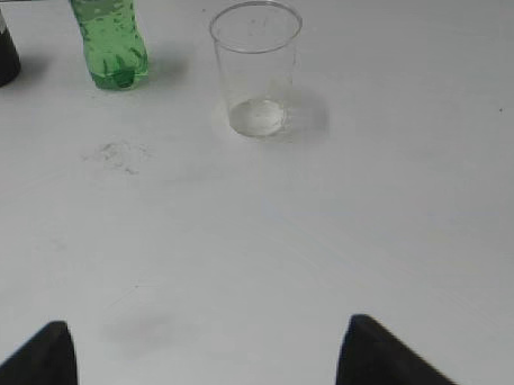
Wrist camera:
(1) What left-right shift would put the TCP in line with the cup at <254, 33>? [centimeters] Digits only. Use signs: + is right.
Solution: 4.7
(2) Does pointing the jaws straight at the cup at <254, 33> require an upward or a downward shift in the gripper camera image?
Solution: up
(3) How far is the cup at <254, 33> in front of your fingers, counting only the gripper's forward direction? [centimeters] Digits only.
Solution: 40.4
